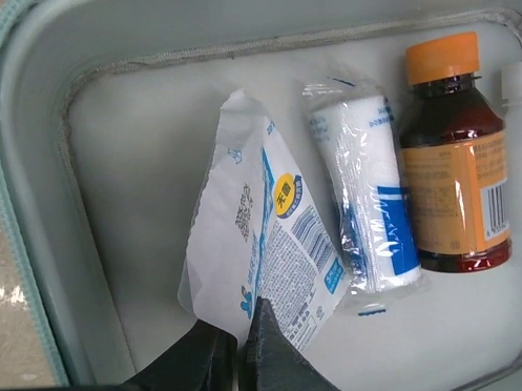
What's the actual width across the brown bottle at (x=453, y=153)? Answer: 4.2 cm
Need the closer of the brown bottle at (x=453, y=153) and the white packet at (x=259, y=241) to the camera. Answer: the white packet
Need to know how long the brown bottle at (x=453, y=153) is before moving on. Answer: 9.7 cm
